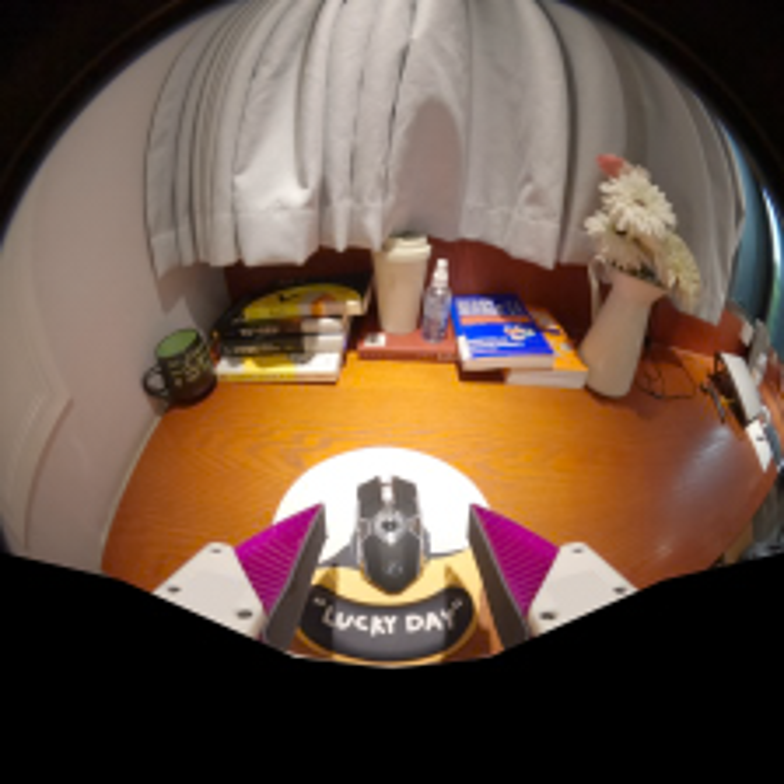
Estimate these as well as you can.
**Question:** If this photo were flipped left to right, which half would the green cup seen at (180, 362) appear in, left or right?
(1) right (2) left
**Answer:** (1) right

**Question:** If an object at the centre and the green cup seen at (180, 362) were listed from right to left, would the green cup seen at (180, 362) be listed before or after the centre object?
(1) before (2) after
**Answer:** (2) after

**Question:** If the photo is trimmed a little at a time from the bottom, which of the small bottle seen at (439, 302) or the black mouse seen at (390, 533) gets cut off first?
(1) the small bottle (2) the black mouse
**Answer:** (2) the black mouse

